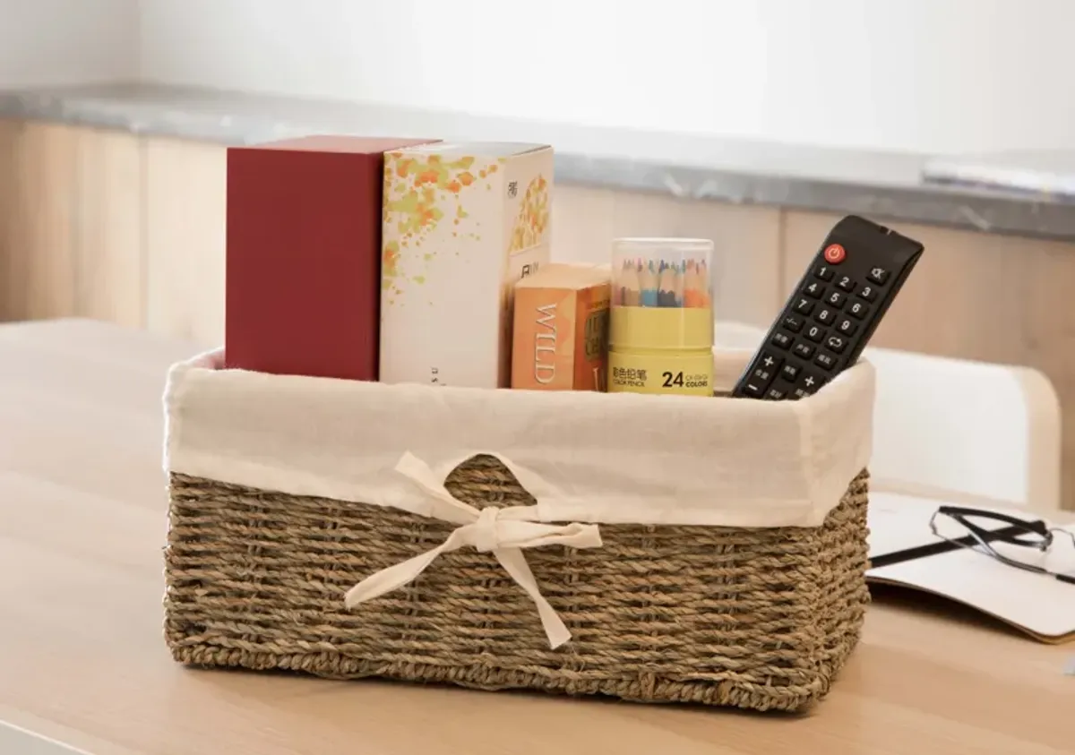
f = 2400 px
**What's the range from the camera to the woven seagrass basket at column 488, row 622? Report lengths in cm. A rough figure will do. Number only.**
127

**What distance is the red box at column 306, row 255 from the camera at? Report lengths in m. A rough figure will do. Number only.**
1.30

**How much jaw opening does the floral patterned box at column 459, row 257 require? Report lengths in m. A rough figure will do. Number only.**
0.08

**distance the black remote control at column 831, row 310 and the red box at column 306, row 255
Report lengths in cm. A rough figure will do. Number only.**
29

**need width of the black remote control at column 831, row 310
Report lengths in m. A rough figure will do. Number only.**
0.05

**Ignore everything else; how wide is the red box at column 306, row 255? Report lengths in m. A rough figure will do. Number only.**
0.08

